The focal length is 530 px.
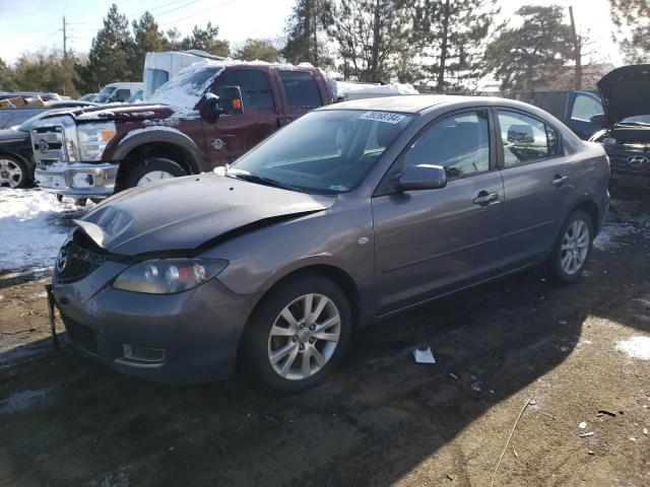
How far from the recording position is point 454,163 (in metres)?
3.82

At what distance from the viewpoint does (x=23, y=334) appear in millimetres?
3920

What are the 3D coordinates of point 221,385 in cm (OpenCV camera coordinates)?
(-63, 87, 321)

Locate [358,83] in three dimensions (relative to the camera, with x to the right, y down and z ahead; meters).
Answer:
(0.73, -3.54, 11.63)

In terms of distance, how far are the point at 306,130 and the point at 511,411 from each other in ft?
8.27

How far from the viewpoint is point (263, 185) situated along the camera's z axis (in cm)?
356

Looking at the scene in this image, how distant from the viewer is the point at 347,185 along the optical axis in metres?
3.37

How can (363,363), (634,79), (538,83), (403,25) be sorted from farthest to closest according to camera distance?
(538,83) → (403,25) → (634,79) → (363,363)

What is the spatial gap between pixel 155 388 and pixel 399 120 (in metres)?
2.38

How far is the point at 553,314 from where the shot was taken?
14.3 ft

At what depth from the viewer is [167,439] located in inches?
106

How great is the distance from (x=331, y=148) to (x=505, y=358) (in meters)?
1.92

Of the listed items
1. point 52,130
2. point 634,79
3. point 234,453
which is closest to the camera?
point 234,453

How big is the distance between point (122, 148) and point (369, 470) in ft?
16.9

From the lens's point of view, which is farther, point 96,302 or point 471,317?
point 471,317

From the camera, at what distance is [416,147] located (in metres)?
3.59

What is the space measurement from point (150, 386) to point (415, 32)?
28.7 meters

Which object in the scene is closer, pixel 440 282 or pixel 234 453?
pixel 234 453

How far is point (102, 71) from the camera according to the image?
128ft

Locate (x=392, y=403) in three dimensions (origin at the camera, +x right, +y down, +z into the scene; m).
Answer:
(0.39, 0.93, 3.06)

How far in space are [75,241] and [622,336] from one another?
12.9ft

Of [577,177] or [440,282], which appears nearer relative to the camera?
[440,282]

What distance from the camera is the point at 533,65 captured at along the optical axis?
37.1 metres
